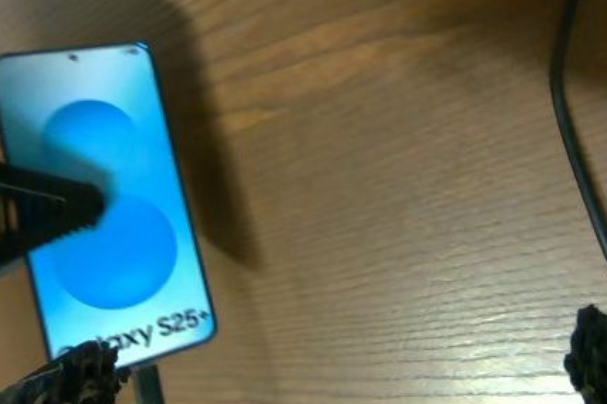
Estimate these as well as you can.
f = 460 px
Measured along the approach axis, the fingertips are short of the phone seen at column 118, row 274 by 11.1 centimeters.
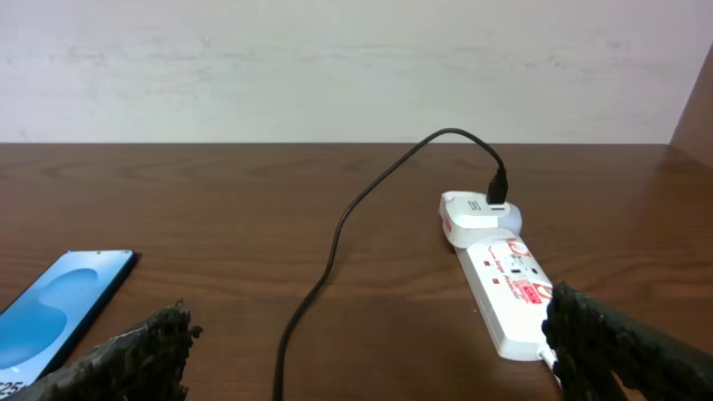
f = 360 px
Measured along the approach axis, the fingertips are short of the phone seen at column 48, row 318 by 15.1 centimeters.
